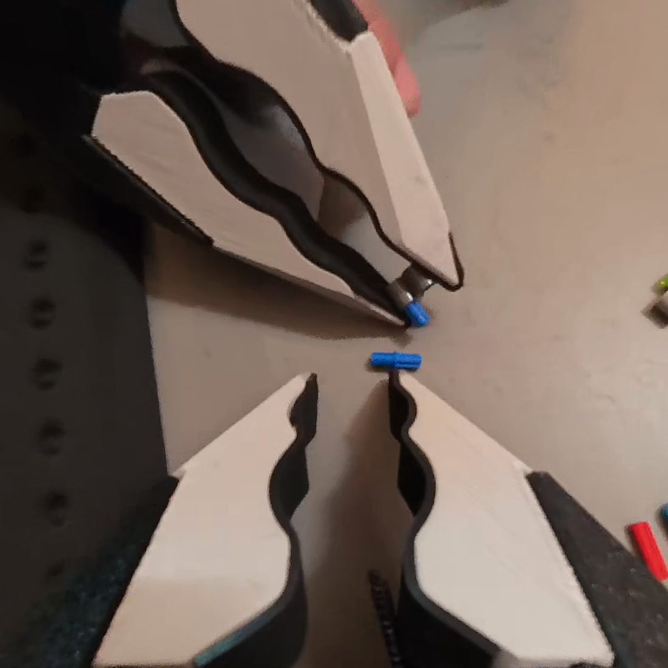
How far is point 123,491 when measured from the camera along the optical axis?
144 millimetres

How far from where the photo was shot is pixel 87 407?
0.502 feet

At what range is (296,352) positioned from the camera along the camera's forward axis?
0.168 metres

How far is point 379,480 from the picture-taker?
0.146 metres

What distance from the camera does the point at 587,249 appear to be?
0.536 ft

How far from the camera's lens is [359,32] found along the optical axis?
119mm

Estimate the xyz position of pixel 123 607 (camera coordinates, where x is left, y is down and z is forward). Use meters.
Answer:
(0.030, 0.039, 0.065)

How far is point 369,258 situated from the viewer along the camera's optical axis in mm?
177

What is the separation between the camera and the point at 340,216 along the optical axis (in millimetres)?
185

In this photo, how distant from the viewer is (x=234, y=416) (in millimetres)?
163

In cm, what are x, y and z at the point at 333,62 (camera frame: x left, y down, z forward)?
(0.0, -5.7, 12.0)

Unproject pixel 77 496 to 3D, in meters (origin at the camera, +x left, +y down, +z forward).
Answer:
(0.076, 0.050, 0.142)
